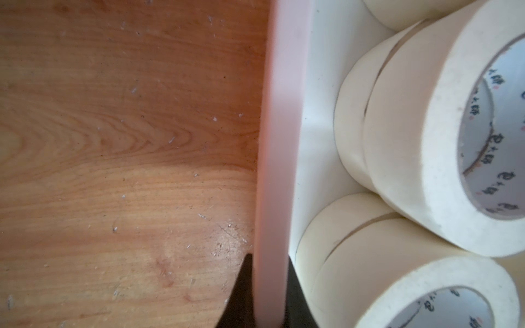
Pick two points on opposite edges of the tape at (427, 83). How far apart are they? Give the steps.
True size ≈ 9.7 cm
Edge pixels: (444, 17), (444, 238)
Size in the image = 238 - 17 = 221 px
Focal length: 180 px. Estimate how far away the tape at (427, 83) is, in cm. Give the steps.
Distance = focal length * true size / size in the image = 180 * 9.7 / 221 = 7.9 cm
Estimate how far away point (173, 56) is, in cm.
11.9
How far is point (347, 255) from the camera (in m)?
0.11
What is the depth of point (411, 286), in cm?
8.8
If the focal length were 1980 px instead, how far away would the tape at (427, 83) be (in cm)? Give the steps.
Distance = focal length * true size / size in the image = 1980 * 9.7 / 221 = 86.9 cm
